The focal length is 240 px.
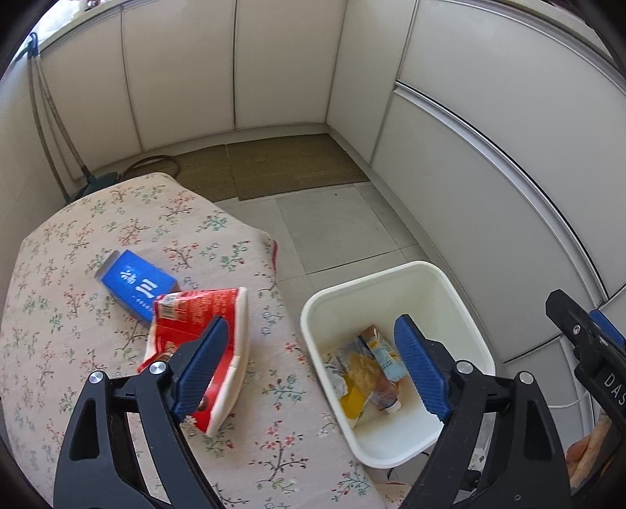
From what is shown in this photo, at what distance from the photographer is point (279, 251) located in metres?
0.636

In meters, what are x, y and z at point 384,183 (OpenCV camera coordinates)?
(0.243, -0.247, 0.776)

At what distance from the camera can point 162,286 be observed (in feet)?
0.712

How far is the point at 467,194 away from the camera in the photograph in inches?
17.62

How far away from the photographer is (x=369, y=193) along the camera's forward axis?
829mm

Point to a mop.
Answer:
(59, 125)

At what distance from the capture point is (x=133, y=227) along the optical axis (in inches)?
11.90

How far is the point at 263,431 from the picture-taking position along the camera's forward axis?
185mm

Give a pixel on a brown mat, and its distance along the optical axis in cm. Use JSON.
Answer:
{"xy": [273, 164], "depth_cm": 86.2}

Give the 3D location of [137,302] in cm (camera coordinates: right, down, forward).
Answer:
(-18.4, 4.9, 20.2)

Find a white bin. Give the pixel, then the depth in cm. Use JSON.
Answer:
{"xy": [391, 289], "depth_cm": 33.5}

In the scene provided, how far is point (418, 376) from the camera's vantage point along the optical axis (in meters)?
0.081

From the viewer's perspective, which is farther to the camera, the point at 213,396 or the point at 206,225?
the point at 206,225

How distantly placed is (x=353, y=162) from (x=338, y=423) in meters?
0.932

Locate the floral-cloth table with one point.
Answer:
(78,320)

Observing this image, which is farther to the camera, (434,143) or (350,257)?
(350,257)

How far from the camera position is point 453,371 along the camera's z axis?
0.218 ft

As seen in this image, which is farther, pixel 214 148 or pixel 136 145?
pixel 214 148

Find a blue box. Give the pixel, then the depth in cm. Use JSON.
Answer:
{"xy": [135, 284], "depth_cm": 21.3}

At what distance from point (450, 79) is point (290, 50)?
59.9cm

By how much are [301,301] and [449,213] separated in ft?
1.376

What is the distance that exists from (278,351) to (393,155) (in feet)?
2.099
